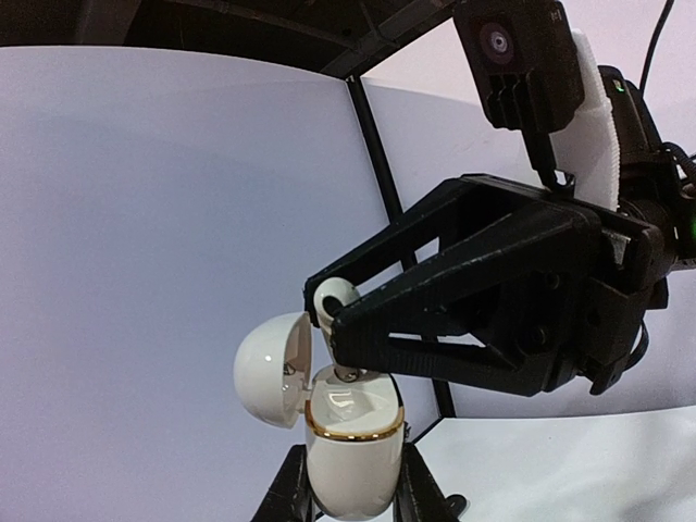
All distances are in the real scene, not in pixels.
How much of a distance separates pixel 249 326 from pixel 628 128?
596mm

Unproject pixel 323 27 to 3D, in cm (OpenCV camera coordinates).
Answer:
(-11.6, -168.2, 231.2)

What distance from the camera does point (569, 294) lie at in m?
0.104

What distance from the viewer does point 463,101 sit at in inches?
29.62

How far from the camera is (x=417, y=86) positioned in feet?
2.693

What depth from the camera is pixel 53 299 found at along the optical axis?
41.7 centimetres

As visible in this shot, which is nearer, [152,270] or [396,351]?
[396,351]

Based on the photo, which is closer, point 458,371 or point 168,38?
point 458,371

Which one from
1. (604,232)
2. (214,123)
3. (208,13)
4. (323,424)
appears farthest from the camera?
(208,13)

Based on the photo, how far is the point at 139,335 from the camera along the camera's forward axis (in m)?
0.495

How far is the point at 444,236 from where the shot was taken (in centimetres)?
14.0

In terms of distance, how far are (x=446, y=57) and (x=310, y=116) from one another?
35.0 centimetres

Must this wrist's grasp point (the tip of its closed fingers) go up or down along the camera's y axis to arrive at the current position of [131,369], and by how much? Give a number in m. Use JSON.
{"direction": "down", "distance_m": 0.103}

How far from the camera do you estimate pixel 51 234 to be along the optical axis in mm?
425

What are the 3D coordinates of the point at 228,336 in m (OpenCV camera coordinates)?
(-0.184, 0.123, 0.595)

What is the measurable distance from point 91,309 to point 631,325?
1.902 ft

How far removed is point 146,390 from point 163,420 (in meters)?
0.053

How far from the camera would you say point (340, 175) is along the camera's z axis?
2.767ft

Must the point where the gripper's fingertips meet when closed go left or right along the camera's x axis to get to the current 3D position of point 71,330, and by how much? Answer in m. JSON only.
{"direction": "left", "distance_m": 0.382}

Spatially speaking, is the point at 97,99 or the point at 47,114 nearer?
the point at 47,114

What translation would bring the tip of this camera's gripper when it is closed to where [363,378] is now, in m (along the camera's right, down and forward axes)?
(0.004, -0.023, 0.004)

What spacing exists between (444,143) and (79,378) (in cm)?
84.7

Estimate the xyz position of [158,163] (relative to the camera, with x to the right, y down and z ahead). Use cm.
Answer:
(-30.1, -16.4, 55.4)

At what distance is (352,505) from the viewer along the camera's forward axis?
0.244 feet

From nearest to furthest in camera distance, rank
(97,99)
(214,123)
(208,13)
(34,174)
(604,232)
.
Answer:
(604,232) → (34,174) → (97,99) → (214,123) → (208,13)

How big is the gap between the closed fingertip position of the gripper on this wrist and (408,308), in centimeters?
4.6
